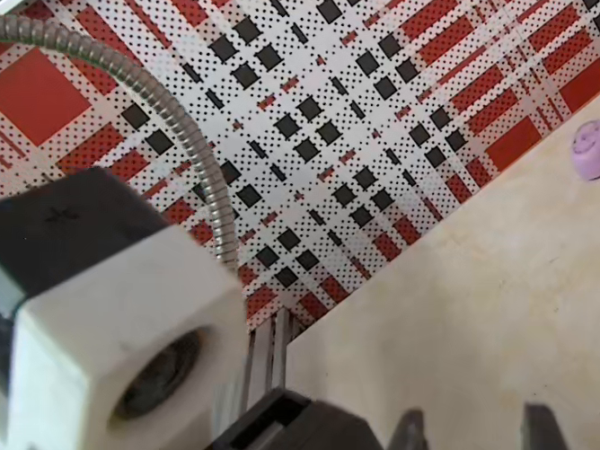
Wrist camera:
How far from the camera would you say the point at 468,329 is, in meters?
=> 0.512 meters
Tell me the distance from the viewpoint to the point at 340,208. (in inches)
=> 28.6 inches
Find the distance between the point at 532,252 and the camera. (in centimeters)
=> 51.0 centimeters
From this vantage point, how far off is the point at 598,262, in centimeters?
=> 44.4 centimeters
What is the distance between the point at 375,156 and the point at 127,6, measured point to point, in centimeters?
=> 28.8 centimeters
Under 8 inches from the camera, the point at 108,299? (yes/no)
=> yes
